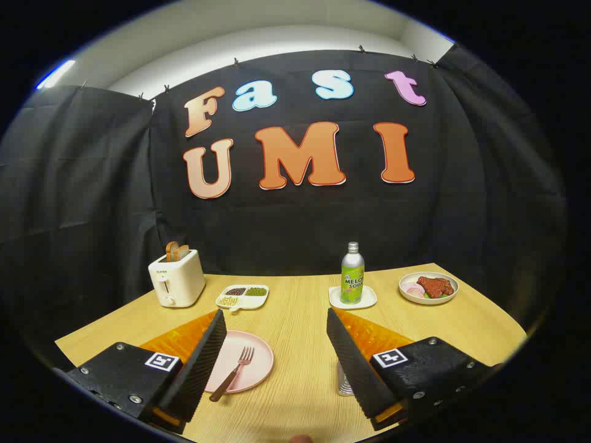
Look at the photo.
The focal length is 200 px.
How far is the white square coaster seen at x=369, y=301 from me, looking through this camera? Tell me briefly.
Answer:
The range from the camera to the white square coaster seen at x=369, y=301 is 494mm.
How far is point x=138, y=339 from me, looking through this camera? Tell me briefly.
Answer:
The range from the camera to point x=138, y=339 is 291mm.
How far is point x=294, y=79 from me, looking through this camera? Tell me briefly.
Answer:
The range from the camera to point x=294, y=79 is 725mm.
How far is point x=245, y=218 from me, looking through this camera? Tell me briefly.
Answer:
The range from the camera to point x=245, y=218 is 852mm.
How far is point x=375, y=128 from me, looking through this camera? Tell me briefly.
Answer:
The range from the camera to point x=375, y=128 is 711mm.
How far is point x=236, y=261 from me, looking through this camera? Tell me briefly.
Answer:
The range from the camera to point x=236, y=261 is 890mm.
